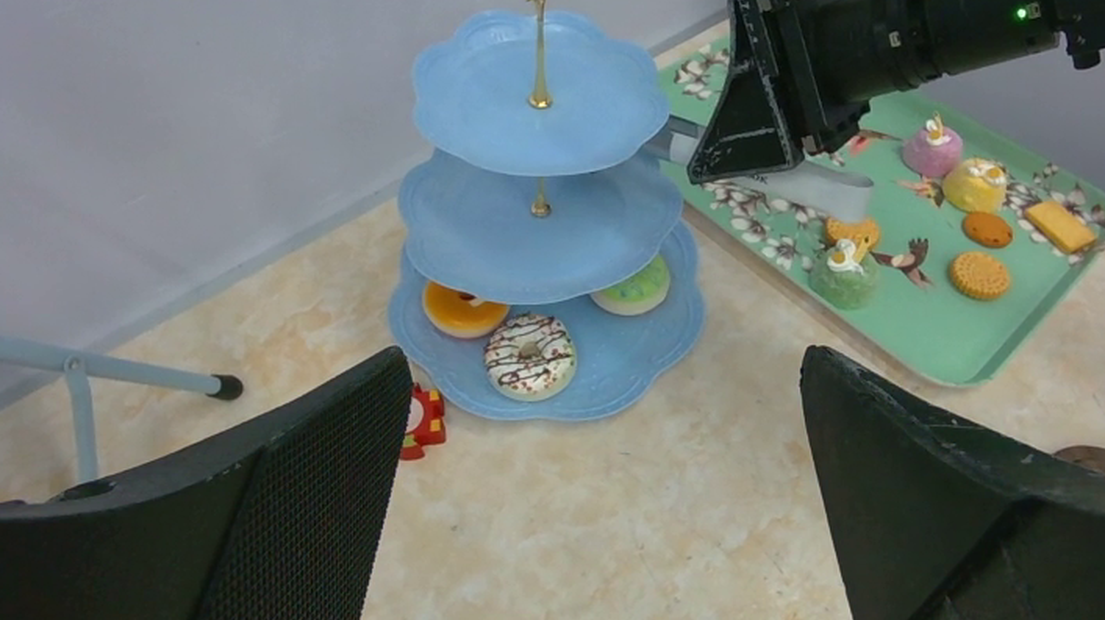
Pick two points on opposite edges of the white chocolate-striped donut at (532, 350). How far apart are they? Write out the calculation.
Real size ≈ 6.8 cm
Edge pixels: (485, 357), (575, 357)
Size in pixels = 575 − 485 = 90 px
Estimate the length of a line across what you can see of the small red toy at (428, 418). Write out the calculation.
Real size ≈ 4.9 cm
Edge pixels: (421, 458), (434, 391)
Size in pixels = √((434 − 421)² + (458 − 391)²) = 68 px
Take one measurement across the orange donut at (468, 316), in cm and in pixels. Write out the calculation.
Real size ≈ 6.1 cm
Edge pixels: (423, 302), (496, 326)
Size in pixels = √((496 − 423)² + (326 − 302)²) = 77 px
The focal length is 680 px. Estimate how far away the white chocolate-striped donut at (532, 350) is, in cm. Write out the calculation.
Depth = focal length × real size ÷ size in pixels = 680 × 6.8 ÷ 90 = 51.4 cm
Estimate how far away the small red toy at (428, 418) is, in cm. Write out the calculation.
Depth = focal length × real size ÷ size in pixels = 680 × 4.9 ÷ 68 = 49.0 cm
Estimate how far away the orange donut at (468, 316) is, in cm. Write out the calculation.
Depth = focal length × real size ÷ size in pixels = 680 × 6.1 ÷ 77 = 53.9 cm
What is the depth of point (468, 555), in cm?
44.8
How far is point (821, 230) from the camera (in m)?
0.622
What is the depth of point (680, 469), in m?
0.486
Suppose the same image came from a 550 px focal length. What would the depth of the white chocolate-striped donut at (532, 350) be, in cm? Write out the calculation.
Depth = focal length × real size ÷ size in pixels = 550 × 6.8 ÷ 90 = 41.6 cm
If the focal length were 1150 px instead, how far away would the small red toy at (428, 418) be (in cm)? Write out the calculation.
Depth = focal length × real size ÷ size in pixels = 1150 × 4.9 ÷ 68 = 82.9 cm
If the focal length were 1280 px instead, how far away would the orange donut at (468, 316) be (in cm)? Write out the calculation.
Depth = focal length × real size ÷ size in pixels = 1280 × 6.1 ÷ 77 = 101.4 cm
